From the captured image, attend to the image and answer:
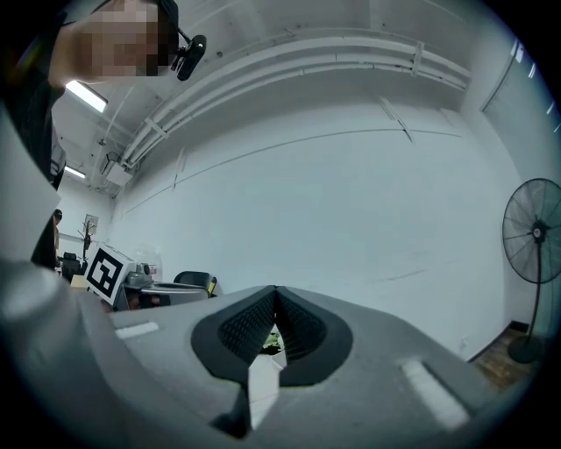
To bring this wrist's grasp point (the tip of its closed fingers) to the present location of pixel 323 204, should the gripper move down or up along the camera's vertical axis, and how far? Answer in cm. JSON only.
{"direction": "up", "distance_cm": 16.1}

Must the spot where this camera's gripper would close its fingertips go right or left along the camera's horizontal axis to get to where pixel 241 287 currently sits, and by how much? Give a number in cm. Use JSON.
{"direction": "left", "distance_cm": 24.7}

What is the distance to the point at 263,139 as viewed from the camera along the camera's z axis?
1.082m

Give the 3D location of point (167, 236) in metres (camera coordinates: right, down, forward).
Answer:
(-1.211, 0.155, 1.195)

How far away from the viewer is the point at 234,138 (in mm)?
1214

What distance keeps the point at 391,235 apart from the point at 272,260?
0.740 metres

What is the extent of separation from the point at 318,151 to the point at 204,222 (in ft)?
3.558

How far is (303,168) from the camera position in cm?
89.4

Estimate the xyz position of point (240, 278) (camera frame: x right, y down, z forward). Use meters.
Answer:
(-0.262, 0.386, 0.849)

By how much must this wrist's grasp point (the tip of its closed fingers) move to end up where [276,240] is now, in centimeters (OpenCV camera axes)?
(-0.8, 6.5, 72.9)

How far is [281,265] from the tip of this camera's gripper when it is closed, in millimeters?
717

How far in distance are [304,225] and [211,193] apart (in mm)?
867

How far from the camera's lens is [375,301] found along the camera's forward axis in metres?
0.582

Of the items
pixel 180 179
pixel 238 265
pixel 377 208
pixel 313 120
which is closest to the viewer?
pixel 377 208

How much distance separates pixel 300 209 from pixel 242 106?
1651 millimetres

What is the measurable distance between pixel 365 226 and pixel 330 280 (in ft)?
1.208

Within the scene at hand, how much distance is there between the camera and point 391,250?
0.618 m

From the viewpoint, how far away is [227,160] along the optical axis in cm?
114.8

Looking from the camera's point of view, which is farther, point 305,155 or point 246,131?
point 246,131

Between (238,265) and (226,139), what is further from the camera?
(226,139)

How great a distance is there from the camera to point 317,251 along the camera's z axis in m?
0.748

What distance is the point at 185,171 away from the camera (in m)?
1.350

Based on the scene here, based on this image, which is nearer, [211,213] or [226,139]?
[211,213]

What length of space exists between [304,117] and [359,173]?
743mm

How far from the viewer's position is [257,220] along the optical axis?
0.906 meters

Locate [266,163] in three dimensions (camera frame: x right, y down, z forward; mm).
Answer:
(-102, -466, 1000)

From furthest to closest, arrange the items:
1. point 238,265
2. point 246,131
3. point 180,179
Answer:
point 180,179
point 246,131
point 238,265
